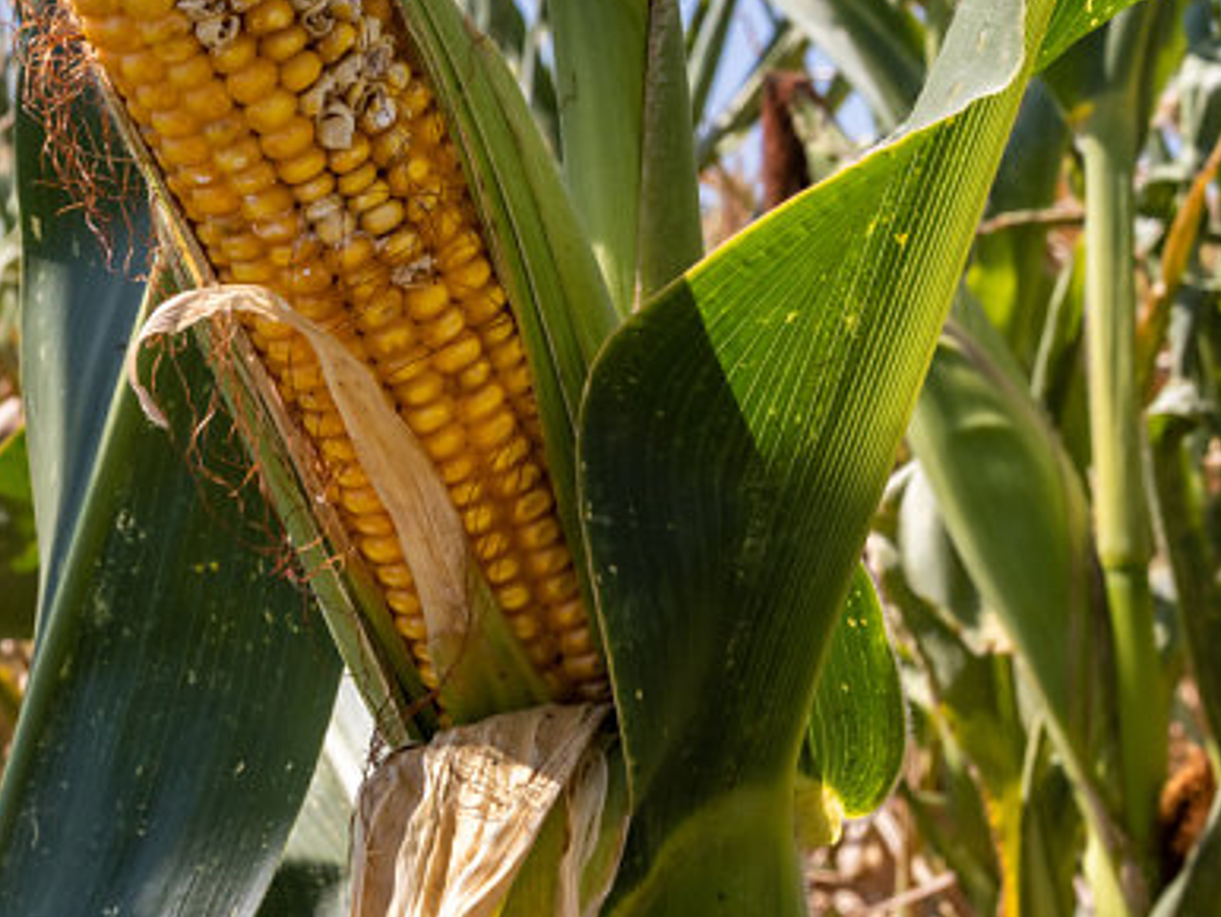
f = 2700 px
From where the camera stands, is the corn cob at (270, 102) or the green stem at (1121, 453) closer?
The corn cob
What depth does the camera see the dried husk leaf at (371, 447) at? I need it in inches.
About 17.3 inches
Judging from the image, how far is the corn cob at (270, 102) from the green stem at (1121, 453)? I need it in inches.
About 18.8 inches
